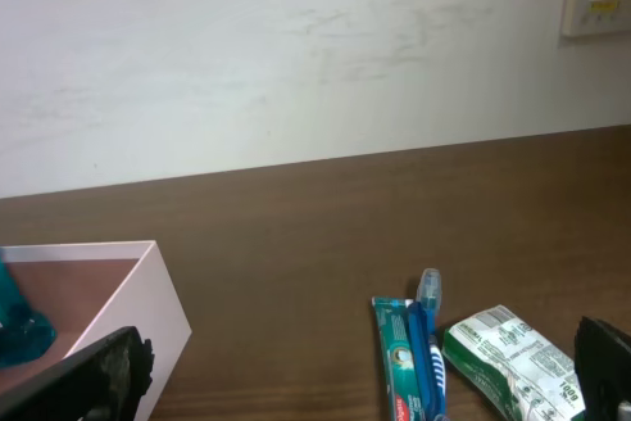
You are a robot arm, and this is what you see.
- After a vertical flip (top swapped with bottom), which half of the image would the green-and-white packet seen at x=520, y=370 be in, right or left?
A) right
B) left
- A)
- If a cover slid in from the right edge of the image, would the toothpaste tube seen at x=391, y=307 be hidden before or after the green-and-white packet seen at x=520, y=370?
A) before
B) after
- B)
